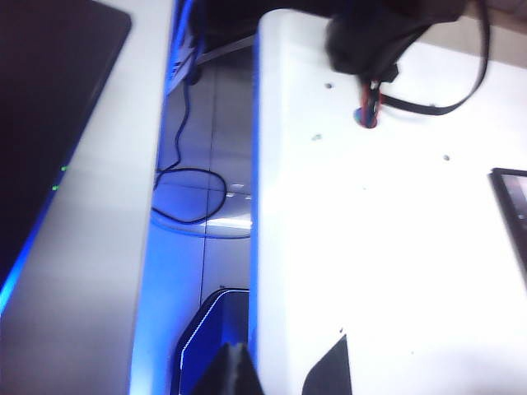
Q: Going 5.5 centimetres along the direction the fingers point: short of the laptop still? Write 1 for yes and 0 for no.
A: 1
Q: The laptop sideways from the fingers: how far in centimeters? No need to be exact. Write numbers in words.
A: Left by eight centimetres.
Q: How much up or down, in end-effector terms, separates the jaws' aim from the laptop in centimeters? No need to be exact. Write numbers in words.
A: Up by six centimetres.
